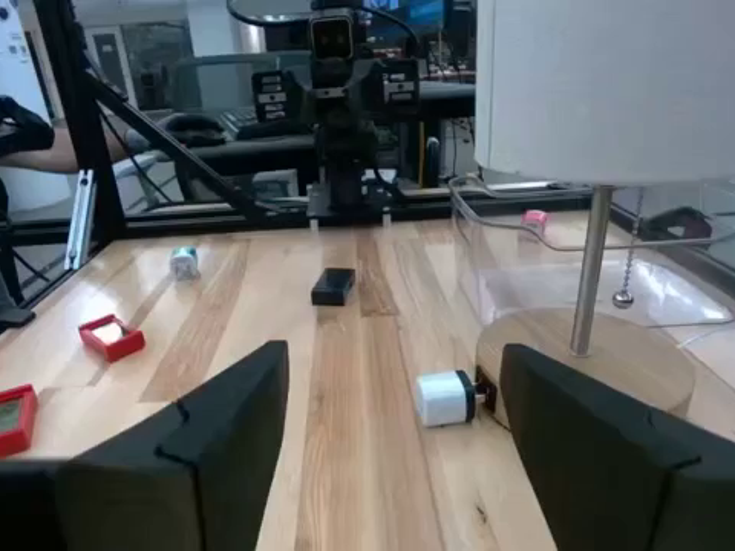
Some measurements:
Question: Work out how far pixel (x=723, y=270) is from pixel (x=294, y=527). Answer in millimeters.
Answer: ~451 mm

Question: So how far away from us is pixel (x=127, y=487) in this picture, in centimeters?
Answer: It's 4.3 cm away.

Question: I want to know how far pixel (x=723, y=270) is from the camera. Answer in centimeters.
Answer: Estimated at 47.8 cm.

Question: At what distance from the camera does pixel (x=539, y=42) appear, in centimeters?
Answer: Depth: 23.8 cm.

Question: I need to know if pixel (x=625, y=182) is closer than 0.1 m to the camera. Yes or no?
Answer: no

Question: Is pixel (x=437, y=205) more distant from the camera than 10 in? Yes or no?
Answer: yes

